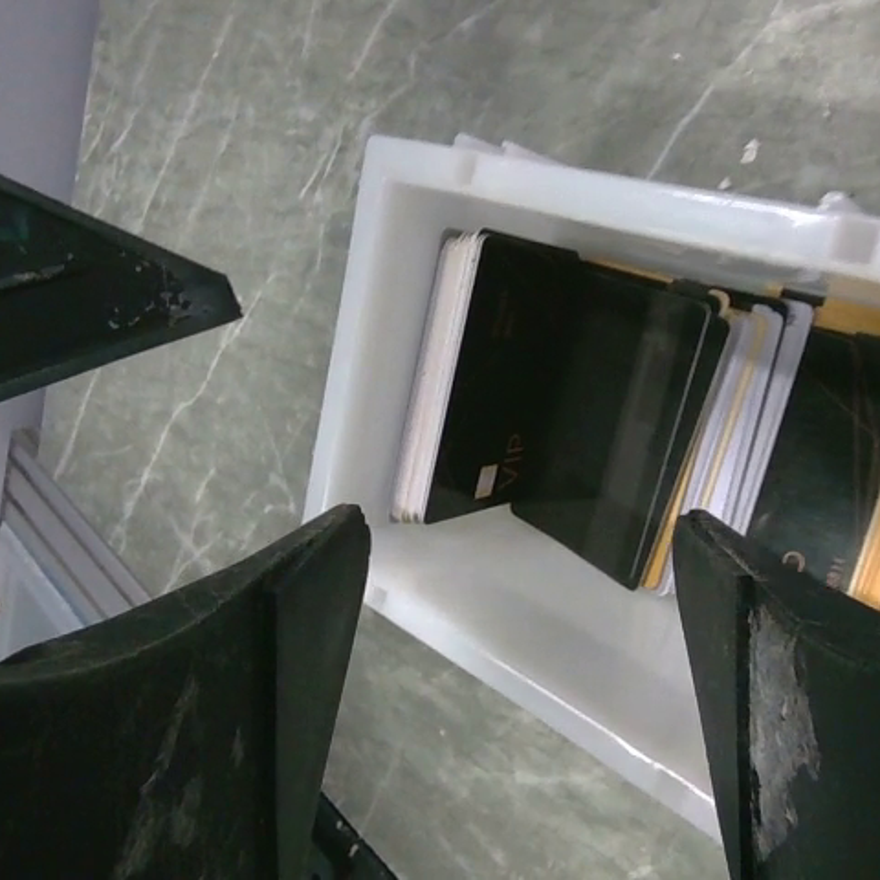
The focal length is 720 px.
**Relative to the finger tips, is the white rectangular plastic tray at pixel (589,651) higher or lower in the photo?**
lower

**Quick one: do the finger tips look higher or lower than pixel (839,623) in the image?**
higher

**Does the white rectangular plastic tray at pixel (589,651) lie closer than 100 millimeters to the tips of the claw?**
yes

